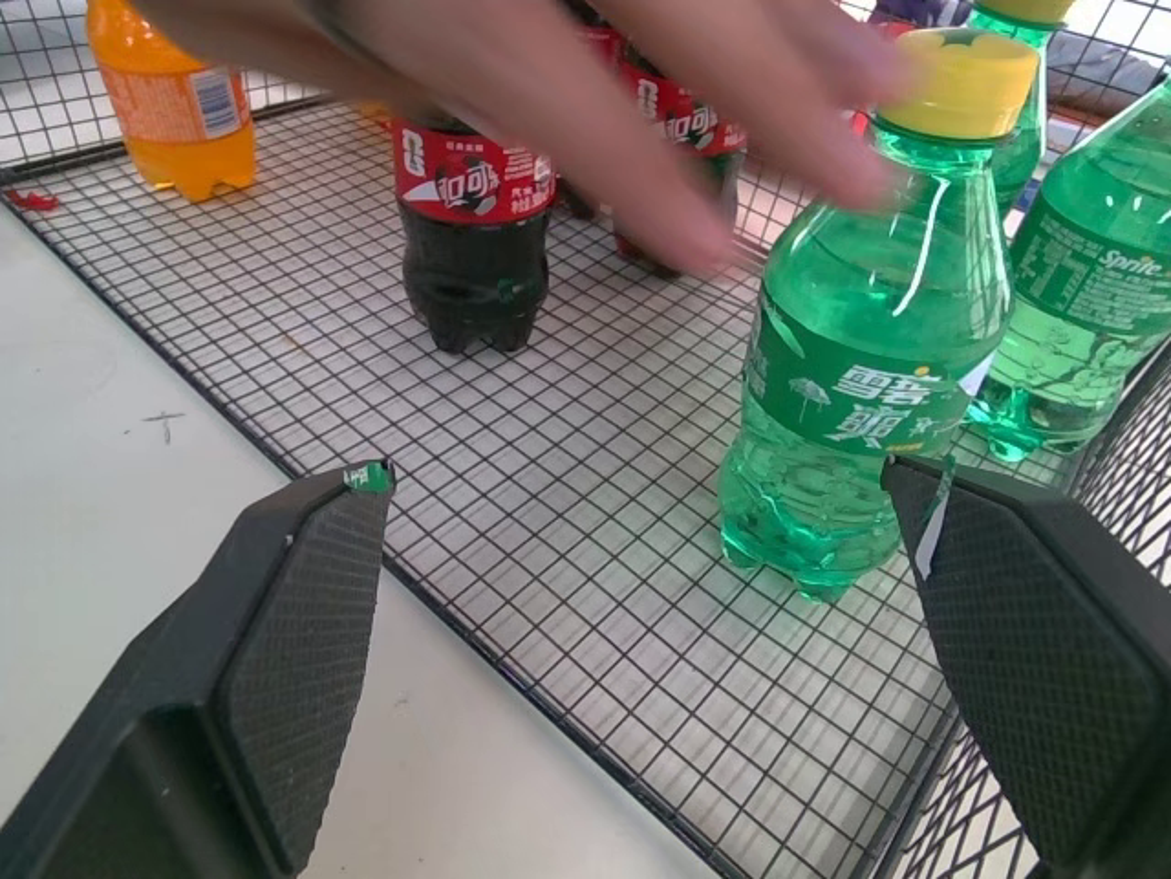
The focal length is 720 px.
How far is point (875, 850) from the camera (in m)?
0.191
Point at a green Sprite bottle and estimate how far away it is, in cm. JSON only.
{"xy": [862, 347], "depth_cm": 16.9}
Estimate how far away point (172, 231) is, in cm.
37.1
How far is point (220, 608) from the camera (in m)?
0.063
